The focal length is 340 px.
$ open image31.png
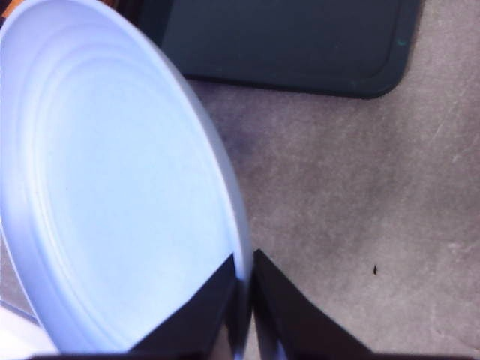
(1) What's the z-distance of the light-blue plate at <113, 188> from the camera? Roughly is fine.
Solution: 17 centimeters
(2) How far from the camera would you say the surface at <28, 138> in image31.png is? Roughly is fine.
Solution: 20 centimeters
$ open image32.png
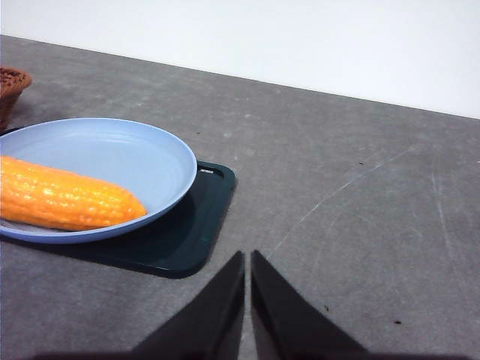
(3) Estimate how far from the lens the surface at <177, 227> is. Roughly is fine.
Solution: 30 centimeters
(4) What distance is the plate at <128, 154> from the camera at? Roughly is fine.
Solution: 38 centimeters
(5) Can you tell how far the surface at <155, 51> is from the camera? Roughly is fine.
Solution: 71 centimeters
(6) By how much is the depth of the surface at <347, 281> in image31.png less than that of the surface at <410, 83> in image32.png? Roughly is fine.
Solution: 44 centimeters
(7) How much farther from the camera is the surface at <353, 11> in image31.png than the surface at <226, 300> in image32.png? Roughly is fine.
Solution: 17 centimeters
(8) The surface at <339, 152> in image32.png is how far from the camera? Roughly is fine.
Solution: 48 centimeters
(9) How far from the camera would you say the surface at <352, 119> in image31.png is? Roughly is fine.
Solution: 24 centimeters
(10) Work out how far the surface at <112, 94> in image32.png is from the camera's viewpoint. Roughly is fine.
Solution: 54 centimeters
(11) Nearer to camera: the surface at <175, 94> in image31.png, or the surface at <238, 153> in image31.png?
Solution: The surface at <175, 94> in image31.png
